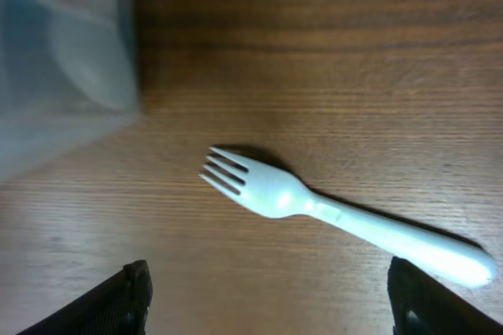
forward distance from fingertips along the gripper's axis to the white plastic fork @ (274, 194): 0.060 meters.
hand lateral shift for the white plastic fork: 0.006 meters right.
